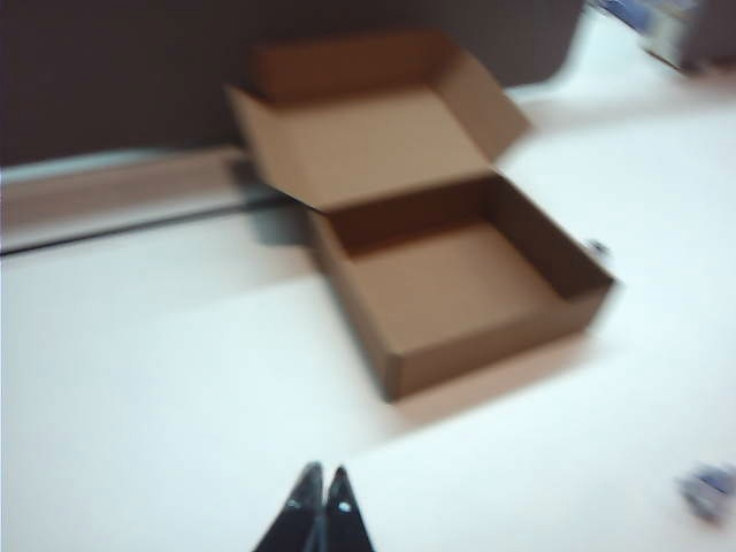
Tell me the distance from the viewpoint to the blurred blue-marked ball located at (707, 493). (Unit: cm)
36 cm.
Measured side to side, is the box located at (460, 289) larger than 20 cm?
Yes.
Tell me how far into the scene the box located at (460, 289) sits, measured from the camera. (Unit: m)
0.50 m.
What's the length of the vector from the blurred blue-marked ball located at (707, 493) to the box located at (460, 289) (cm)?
25 cm.
